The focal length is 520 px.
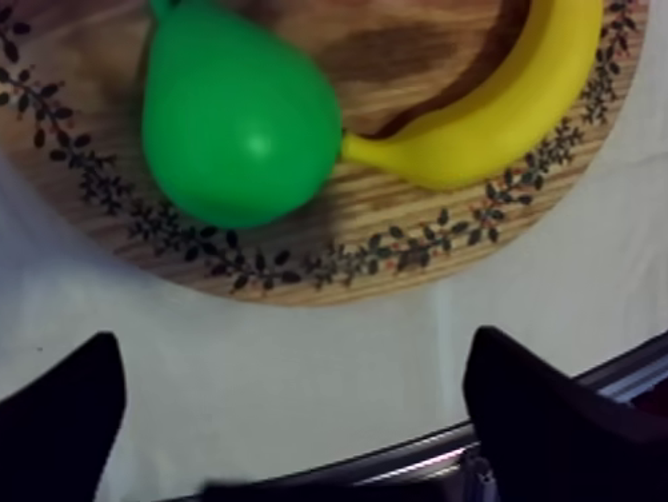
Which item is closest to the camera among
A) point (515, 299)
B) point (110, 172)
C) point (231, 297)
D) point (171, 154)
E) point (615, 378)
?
point (171, 154)

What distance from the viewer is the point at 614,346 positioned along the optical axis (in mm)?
337

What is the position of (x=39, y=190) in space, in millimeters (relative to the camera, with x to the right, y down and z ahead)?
(-128, -27, 197)

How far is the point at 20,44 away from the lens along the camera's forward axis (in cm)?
17.0

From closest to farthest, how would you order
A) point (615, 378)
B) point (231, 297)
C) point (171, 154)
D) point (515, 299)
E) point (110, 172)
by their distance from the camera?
1. point (171, 154)
2. point (110, 172)
3. point (231, 297)
4. point (515, 299)
5. point (615, 378)

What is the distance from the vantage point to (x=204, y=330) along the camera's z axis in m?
0.26

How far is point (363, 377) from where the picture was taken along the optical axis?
0.960ft

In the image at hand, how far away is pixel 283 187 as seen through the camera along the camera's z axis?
0.17 m

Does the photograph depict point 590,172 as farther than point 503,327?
No

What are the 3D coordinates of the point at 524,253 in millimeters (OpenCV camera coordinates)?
(109, 1, 280)

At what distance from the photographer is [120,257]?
221 mm

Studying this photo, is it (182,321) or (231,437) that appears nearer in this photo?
(182,321)

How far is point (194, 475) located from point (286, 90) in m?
0.26

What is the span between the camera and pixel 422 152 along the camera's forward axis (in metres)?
0.22

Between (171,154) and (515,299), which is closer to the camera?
(171,154)

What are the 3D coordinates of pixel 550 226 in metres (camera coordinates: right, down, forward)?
(0.123, -0.014, 0.275)

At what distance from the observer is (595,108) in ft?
0.79

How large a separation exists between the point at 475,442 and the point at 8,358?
1.012 ft

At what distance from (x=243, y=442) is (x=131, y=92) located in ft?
0.70

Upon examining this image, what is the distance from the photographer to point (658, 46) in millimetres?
241

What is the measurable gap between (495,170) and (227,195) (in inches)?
4.56

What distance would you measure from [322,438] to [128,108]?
0.22 m

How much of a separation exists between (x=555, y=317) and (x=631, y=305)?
0.237 ft
